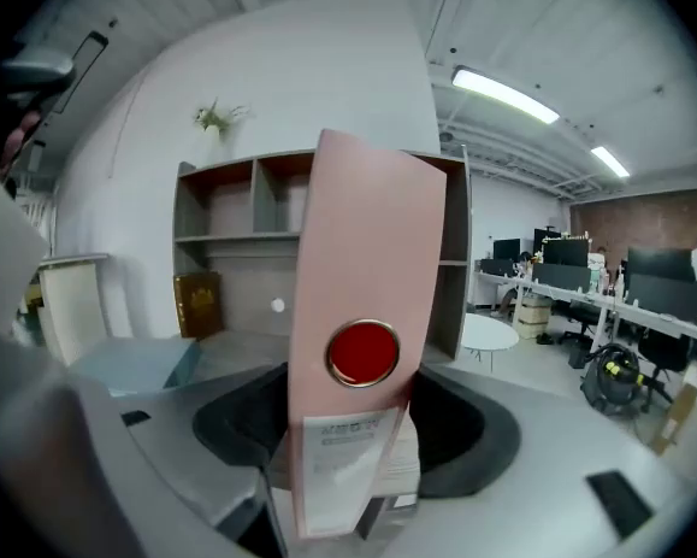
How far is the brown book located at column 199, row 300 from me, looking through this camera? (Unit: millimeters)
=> The camera is 489mm from the brown book located at column 199, row 300.
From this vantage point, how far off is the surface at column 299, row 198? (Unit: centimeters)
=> Its depth is about 52.8cm.
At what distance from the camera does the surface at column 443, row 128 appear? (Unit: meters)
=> Close to 1.763m.
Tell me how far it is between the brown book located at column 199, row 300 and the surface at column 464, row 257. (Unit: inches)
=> Roughly 31.0in in a straight line.
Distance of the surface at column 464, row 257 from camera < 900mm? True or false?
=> true
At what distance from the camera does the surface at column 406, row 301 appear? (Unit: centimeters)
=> About 6.8cm.
